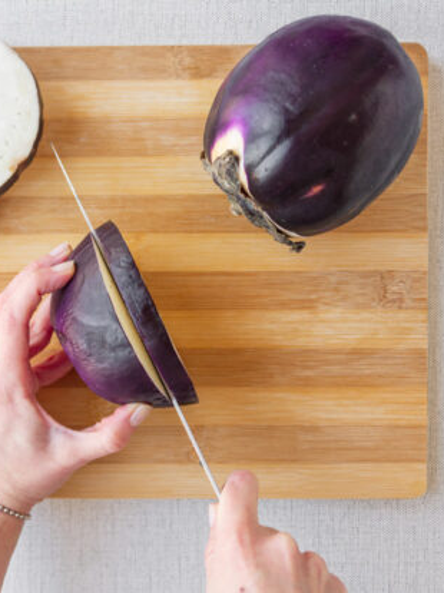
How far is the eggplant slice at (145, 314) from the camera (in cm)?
64.2
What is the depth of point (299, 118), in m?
0.640
